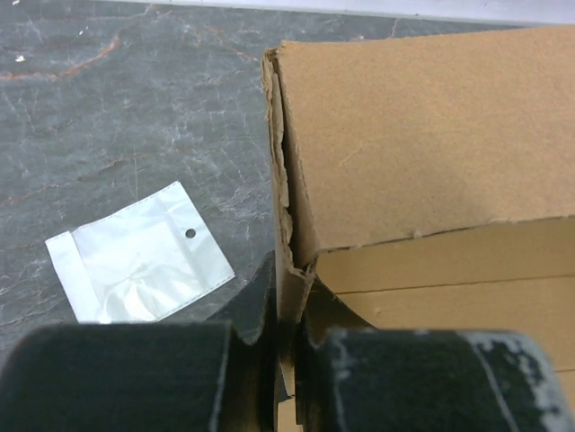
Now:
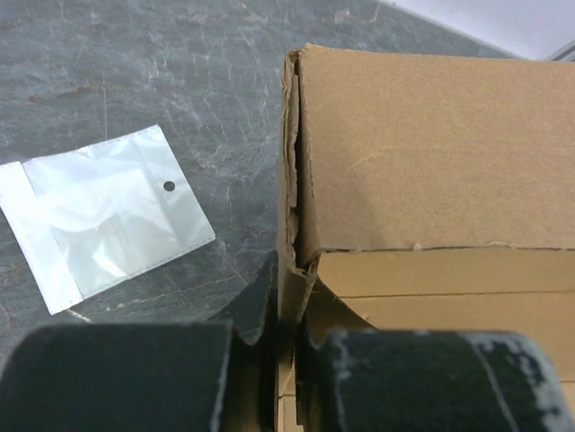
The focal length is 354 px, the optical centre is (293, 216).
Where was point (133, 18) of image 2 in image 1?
[157, 95]
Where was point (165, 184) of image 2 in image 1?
[187, 231]
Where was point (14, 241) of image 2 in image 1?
[65, 297]
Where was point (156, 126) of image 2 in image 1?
[177, 182]
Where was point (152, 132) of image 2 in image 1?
[173, 188]
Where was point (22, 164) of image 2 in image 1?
[71, 232]
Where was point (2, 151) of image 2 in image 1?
[58, 225]
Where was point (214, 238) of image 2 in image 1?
[233, 275]
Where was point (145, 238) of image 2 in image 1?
[171, 283]
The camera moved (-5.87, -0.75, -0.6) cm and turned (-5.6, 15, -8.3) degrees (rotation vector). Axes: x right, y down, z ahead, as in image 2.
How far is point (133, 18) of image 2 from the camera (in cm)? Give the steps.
Same point in image 1: (157, 95)
Lens distortion: small
With the camera's turn undone = (157, 95) rotated by (5.6, -15, 8.3) degrees = (53, 3)
Parallax in x = 53 - 133 = -80 px
Pixels from centre = 53 - 293 = -240 px
Depth = (focal length * move right - pixels from centre * move ahead) / parallax = (354 * (-5.87) - (-240) * (-0.6)) / (-80) = (-2077.98 - 144) / (-80) = -2221.98 / (-80) = 27.8 cm
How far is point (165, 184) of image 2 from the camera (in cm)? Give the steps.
Same point in image 1: (187, 231)
Lens distortion: small
With the camera's turn undone = (187, 231) rotated by (5.6, -15, 8.3) degrees = (76, 171)
Parallax in x = 76 - 165 = -89 px
Pixels from centre = 76 - 293 = -217 px
Depth = (focal length * move right - pixels from centre * move ahead) / parallax = (354 * (-5.87) - (-217) * (-0.6)) / (-89) = (-2077.98 - 130.2) / (-89) = -2208.18 / (-89) = 24.8 cm
